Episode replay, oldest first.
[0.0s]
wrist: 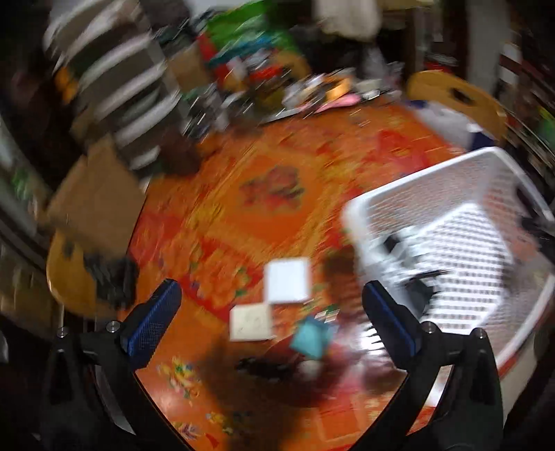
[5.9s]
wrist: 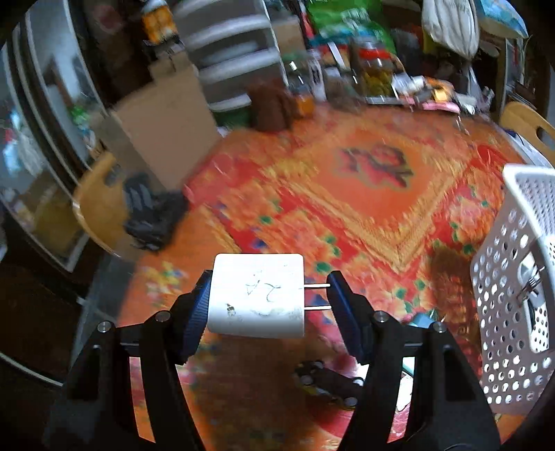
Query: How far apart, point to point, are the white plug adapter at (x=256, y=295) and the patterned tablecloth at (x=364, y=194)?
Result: Looks like 0.229m.
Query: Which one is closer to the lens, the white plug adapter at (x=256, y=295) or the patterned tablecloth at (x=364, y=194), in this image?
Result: Should be the white plug adapter.
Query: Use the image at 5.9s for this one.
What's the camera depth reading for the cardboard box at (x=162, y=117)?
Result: Estimated at 0.318m.
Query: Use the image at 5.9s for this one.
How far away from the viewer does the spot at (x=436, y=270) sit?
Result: Roughly 0.175m.
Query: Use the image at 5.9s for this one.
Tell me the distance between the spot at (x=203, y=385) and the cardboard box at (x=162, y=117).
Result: Straight line: 0.406m.
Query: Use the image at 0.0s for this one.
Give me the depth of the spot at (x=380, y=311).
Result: 0.083m or so.
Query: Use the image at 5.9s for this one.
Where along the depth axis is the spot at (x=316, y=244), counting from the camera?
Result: Its depth is about 0.242m.
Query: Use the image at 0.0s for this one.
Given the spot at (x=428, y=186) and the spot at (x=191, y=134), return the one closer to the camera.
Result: The spot at (x=428, y=186) is closest.
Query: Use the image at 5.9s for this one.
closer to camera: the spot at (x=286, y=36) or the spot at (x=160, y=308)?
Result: Closer: the spot at (x=160, y=308)
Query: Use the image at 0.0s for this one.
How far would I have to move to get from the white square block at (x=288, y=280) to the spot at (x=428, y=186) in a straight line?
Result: ~0.216m
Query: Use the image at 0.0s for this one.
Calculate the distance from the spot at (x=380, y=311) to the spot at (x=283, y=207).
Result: Estimated: 0.300m.
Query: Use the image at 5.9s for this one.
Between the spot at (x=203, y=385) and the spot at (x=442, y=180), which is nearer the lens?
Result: It's the spot at (x=203, y=385).
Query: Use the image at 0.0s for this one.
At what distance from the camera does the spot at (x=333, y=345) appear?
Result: 0.227m or so.
